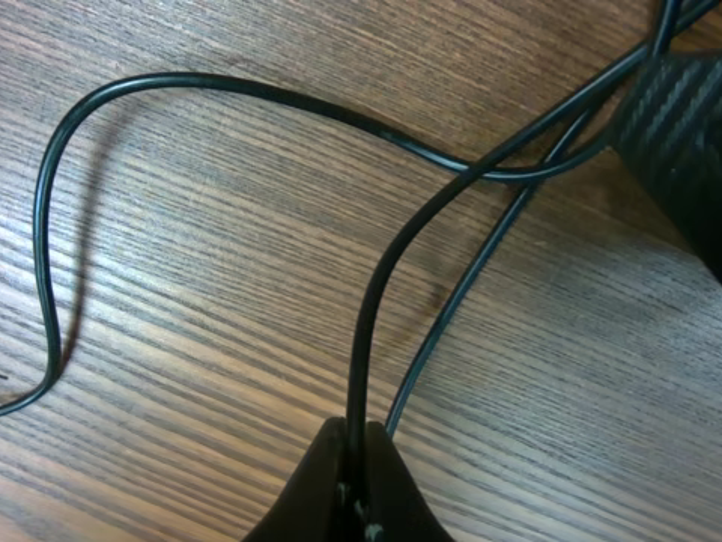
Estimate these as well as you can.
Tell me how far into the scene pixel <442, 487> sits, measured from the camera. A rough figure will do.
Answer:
It's roughly 17 centimeters from the lens.
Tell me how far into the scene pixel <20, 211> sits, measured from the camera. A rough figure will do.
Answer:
It's roughly 14 centimeters from the lens.
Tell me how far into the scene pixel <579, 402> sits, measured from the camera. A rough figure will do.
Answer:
It's roughly 15 centimeters from the lens.
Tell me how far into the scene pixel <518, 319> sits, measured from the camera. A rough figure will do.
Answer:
It's roughly 14 centimeters from the lens.
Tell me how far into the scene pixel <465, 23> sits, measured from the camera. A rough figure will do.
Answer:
It's roughly 11 centimeters from the lens.
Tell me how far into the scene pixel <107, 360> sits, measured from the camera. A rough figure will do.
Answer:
It's roughly 16 centimeters from the lens.
